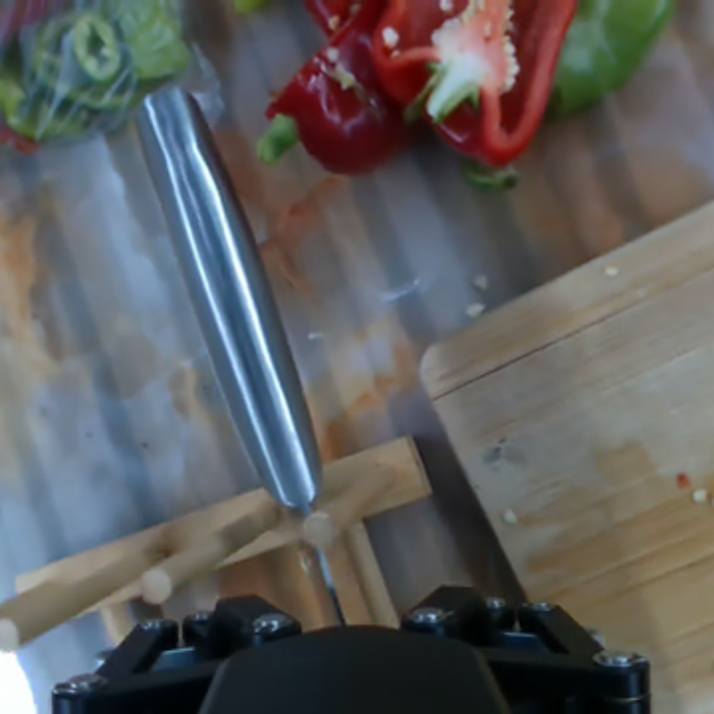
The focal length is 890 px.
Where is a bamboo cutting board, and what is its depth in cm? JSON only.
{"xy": [689, 359], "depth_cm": 28.1}
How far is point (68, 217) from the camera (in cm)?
34.7
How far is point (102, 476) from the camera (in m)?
0.344
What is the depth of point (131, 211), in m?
0.341
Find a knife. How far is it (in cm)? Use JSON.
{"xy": [217, 248], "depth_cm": 23.6}
